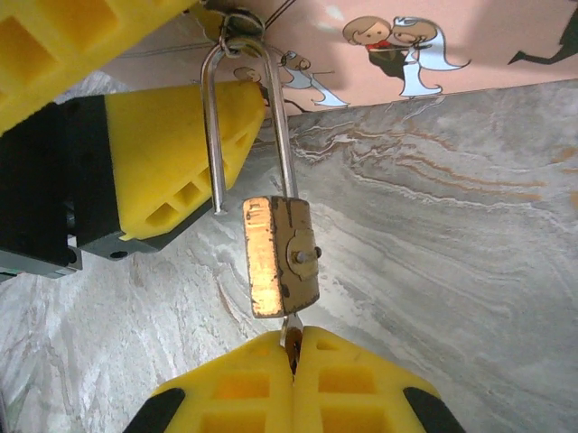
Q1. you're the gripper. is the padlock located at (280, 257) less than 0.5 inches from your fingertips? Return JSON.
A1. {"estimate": false}

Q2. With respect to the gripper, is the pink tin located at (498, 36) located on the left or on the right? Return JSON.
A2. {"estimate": "right"}

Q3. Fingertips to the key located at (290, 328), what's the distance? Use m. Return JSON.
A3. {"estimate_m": 0.010}

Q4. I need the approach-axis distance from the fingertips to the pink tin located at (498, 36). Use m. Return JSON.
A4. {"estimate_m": 0.024}

